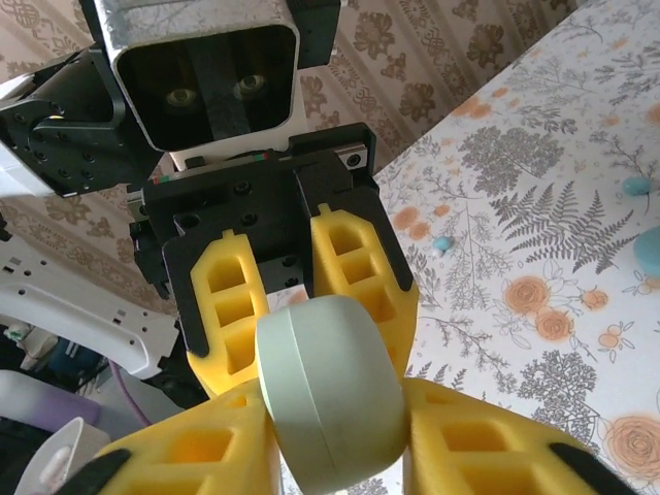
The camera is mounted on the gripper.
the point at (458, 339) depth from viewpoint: 40.0 cm.
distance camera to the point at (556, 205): 41.9 cm.
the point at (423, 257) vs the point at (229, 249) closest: The point at (229, 249).
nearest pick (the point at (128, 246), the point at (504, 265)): The point at (504, 265).
